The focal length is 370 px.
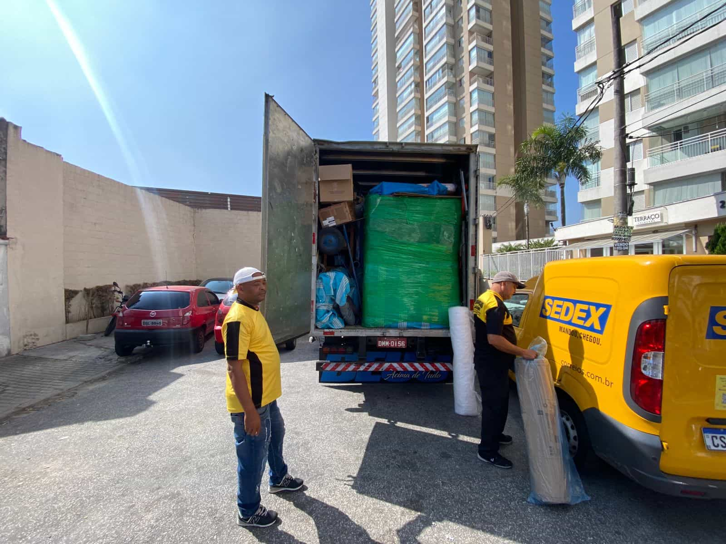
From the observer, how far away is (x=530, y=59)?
134ft

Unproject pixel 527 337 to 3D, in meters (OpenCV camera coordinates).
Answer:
(1.71, 0.69, 3.88)

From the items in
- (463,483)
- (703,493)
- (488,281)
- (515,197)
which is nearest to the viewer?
(703,493)

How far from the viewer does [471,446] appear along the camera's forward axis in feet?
11.8

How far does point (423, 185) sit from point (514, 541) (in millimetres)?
3627

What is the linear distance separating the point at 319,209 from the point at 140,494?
11.1 feet

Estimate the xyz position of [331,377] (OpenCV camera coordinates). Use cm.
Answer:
(-36, 122, 429)

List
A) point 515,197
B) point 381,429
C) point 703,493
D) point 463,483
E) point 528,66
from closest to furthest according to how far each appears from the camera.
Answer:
point 703,493 → point 463,483 → point 381,429 → point 515,197 → point 528,66

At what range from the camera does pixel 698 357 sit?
2234mm

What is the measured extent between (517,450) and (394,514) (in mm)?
1537

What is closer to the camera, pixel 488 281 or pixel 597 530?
pixel 597 530

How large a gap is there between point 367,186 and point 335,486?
4078mm

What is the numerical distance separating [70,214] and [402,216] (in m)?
9.29

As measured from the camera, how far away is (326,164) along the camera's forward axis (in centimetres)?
518

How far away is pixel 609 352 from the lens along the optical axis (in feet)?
8.20

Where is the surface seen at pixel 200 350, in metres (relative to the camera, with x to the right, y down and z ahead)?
(-3.45, 1.67, 7.90)

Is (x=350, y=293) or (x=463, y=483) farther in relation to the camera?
(x=350, y=293)

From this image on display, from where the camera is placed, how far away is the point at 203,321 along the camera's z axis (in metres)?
7.99

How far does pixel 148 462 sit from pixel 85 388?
333 cm

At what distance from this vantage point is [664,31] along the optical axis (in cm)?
1869

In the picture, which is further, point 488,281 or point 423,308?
point 488,281

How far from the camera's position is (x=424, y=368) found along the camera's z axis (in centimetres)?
422

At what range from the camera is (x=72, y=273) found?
9.30 metres
